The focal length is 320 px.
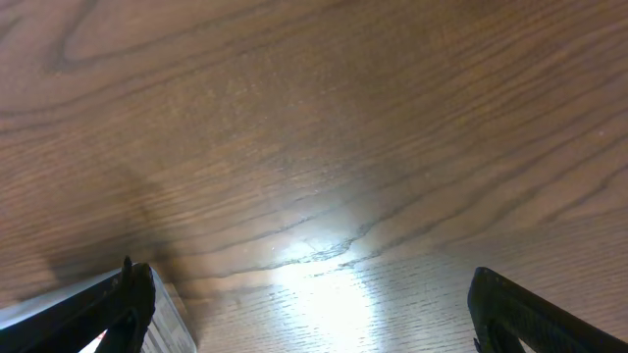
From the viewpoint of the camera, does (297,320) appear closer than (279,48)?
No

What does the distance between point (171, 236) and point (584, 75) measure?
13.24 inches

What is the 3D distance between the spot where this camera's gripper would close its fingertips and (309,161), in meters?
0.16

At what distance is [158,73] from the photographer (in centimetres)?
24.9

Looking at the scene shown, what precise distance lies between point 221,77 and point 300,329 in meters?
0.23

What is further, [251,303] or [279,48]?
[251,303]

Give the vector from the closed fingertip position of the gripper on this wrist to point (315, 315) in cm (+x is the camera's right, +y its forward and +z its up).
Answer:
(0.4, 18.7, -8.9)

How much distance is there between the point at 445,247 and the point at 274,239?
0.454 ft

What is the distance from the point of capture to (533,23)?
0.20 metres

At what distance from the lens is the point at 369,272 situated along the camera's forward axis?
0.26 metres

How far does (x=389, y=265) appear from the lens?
0.851 ft

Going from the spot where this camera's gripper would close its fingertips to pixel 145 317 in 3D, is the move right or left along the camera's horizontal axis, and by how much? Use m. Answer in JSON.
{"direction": "left", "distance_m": 0.048}

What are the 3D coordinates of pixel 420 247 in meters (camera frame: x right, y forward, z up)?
(0.087, 0.252, -0.057)

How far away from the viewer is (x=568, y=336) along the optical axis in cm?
6.0

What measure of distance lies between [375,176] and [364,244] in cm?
5.8

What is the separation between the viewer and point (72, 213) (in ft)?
0.96

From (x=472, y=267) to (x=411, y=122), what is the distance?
125 mm

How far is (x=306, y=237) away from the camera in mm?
264

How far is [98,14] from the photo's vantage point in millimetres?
244

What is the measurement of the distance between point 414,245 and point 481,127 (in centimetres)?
10.1

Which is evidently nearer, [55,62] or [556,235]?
[556,235]

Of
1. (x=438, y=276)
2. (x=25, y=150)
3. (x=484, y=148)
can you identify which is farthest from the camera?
(x=25, y=150)

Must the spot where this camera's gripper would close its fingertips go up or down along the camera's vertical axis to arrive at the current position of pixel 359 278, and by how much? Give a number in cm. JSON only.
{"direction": "down", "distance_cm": 5.2}

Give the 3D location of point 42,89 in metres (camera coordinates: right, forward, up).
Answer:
(-0.228, 0.268, 0.073)

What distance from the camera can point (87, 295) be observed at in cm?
7.1

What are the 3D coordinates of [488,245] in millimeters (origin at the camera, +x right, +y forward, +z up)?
(136, 243, -54)

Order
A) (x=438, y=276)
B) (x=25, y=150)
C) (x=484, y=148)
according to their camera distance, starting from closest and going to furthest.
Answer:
(x=484, y=148), (x=438, y=276), (x=25, y=150)
